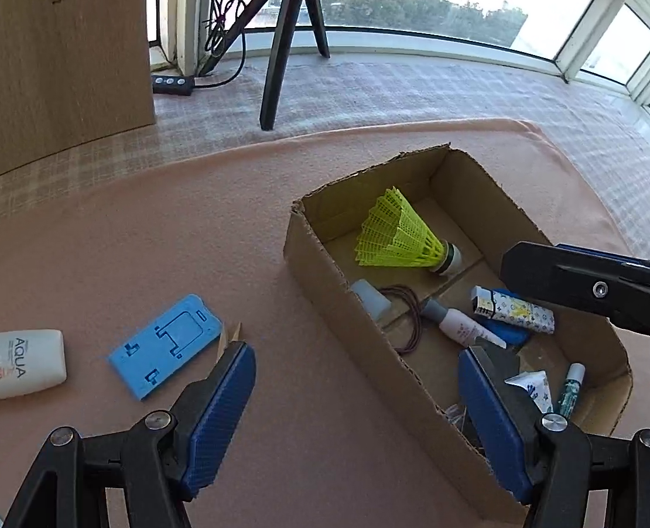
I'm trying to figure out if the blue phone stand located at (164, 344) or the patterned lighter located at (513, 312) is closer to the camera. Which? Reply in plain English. When the blue phone stand located at (164, 344) and the patterned lighter located at (513, 312) are compared by distance to the camera, the closer is the blue phone stand.
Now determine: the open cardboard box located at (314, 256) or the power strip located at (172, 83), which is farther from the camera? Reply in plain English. As for the open cardboard box located at (314, 256) and the power strip located at (172, 83), the farther away is the power strip.
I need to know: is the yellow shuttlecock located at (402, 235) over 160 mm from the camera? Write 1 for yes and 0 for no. 1
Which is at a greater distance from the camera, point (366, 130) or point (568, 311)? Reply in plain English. Comparing point (366, 130) with point (568, 311), the object at greater depth is point (366, 130).
